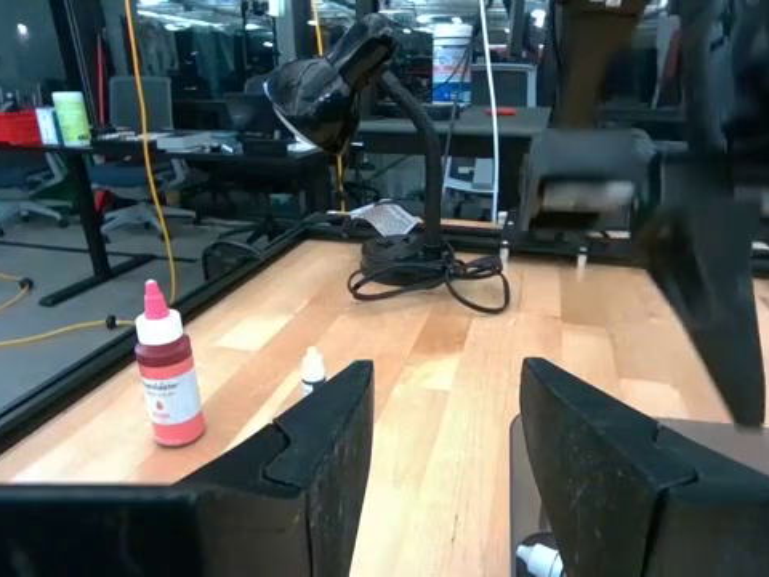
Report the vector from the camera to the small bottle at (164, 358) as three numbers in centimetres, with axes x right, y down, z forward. (-15.8, 4.2, 34.0)
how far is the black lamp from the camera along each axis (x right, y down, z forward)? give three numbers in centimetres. (-10.5, -24.5, 60.9)
